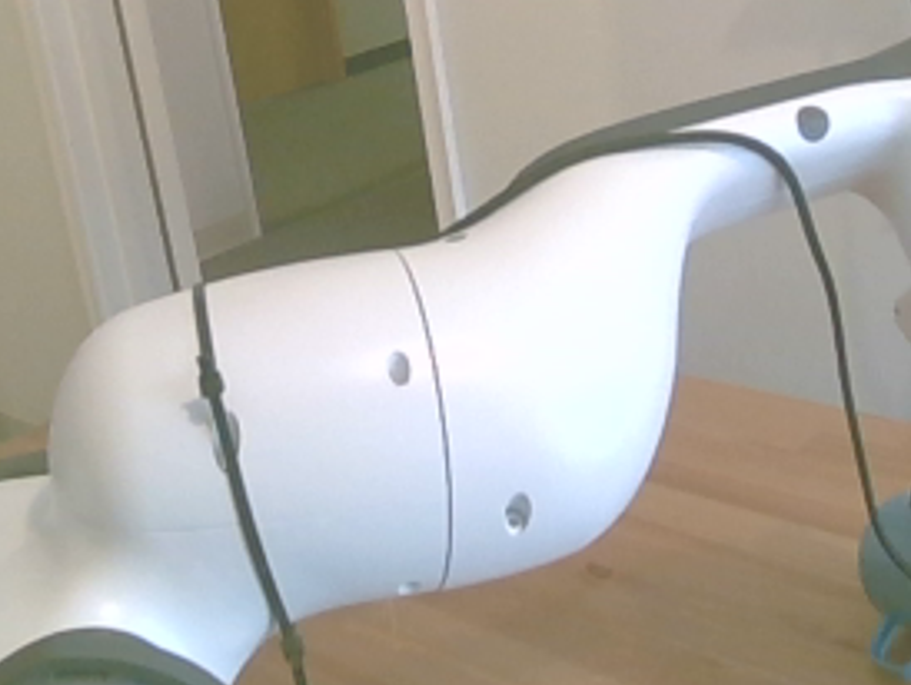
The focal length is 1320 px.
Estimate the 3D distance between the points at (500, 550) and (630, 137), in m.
0.15
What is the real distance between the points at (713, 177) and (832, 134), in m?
0.06
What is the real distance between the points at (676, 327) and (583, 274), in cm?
4.0
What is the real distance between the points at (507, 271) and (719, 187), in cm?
11.1
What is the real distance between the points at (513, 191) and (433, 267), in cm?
7.2
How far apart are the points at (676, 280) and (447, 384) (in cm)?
9.5
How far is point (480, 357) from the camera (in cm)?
37.9
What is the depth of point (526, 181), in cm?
46.3
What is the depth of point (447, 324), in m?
0.38
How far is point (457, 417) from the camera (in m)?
0.37
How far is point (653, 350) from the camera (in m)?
0.40
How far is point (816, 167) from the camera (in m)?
0.51
